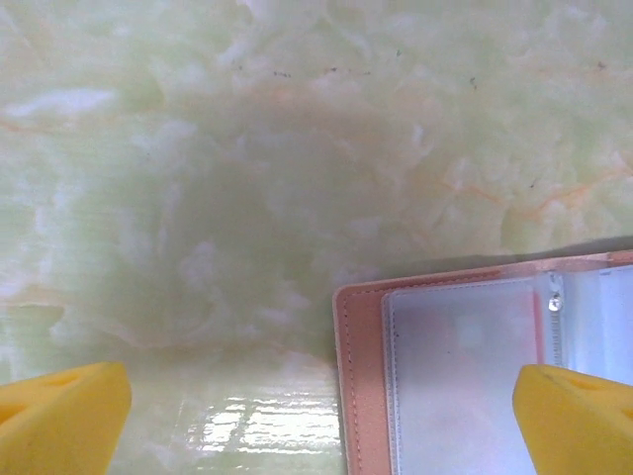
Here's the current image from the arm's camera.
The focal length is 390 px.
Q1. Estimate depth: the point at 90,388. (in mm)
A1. 79 millimetres

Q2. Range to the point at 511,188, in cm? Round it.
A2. 14 centimetres

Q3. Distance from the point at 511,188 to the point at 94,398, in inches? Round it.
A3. 6 inches

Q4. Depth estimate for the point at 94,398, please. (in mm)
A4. 80 millimetres

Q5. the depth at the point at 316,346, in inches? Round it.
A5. 5 inches

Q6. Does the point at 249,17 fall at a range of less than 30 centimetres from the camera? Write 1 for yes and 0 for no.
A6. 1

